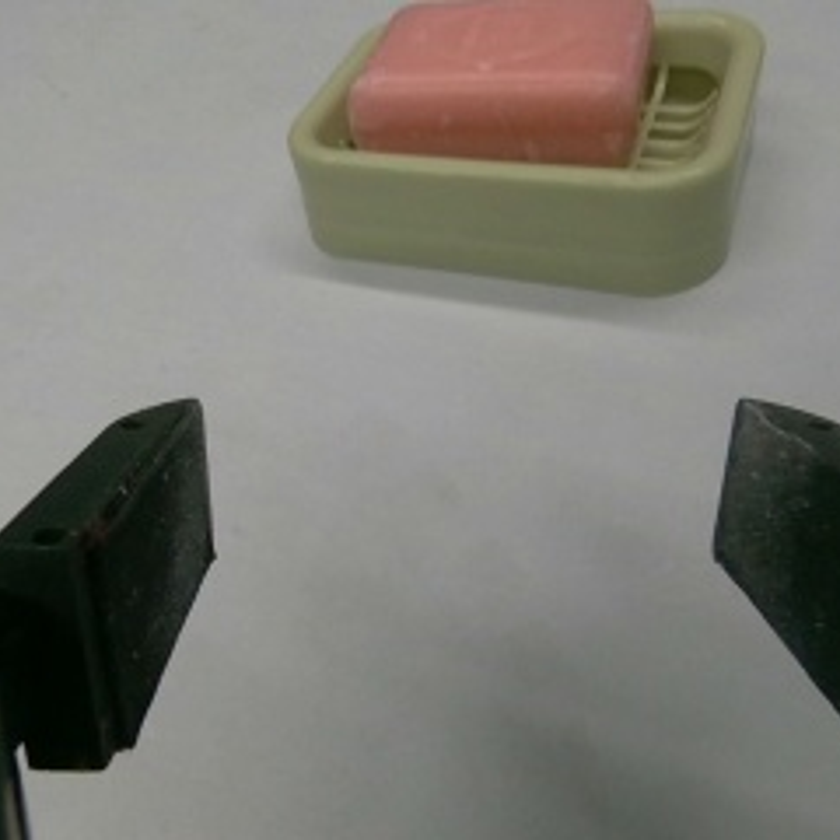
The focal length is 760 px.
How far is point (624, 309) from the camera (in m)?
0.196
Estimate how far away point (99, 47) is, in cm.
36.2
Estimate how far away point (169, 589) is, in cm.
8.8
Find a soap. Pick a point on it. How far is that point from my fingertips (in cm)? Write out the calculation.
Where the fingertips would meet: at (461, 463), depth: about 11.2 cm
Soap: at (505, 82), depth: about 19.2 cm
Ahead = object depth - fingertip depth = 19.2 - 11.2 = 8.0 cm
Right of the fingertips: about 1.8 cm
Down from the fingertips: about -9.2 cm
Distance = sqrt(ahead^2 + right^2 + down^2) = sqrt(8.0^2 + 1.8^2 + (-9.2)^2) = 12.3 cm
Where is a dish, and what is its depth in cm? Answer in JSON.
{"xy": [537, 211], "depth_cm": 19.0}
